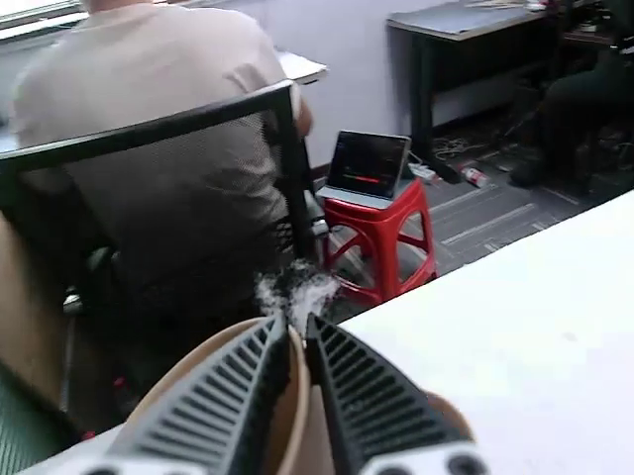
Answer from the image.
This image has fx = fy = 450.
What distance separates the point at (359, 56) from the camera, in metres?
2.063 metres
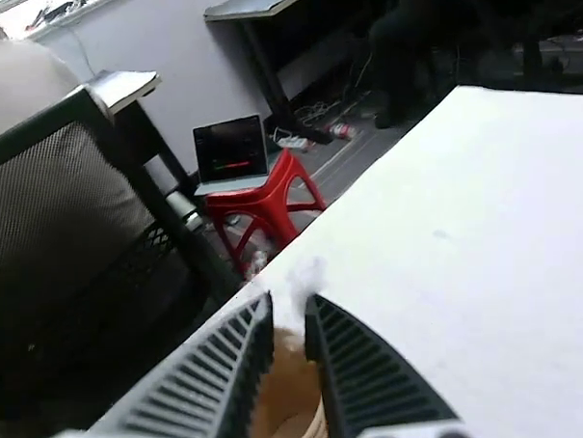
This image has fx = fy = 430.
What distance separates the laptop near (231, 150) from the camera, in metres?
1.332 metres
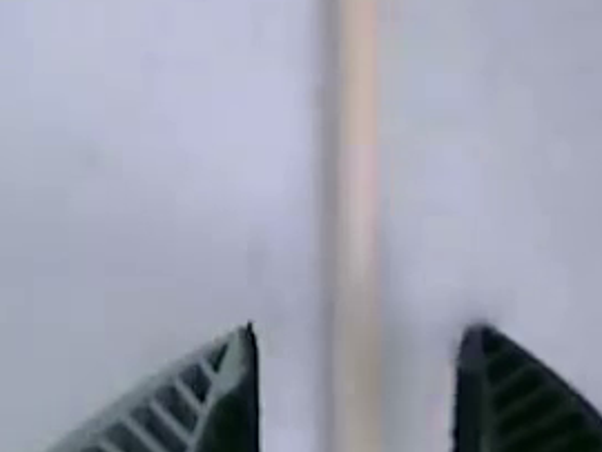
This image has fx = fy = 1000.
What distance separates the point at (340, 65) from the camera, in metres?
0.142 metres
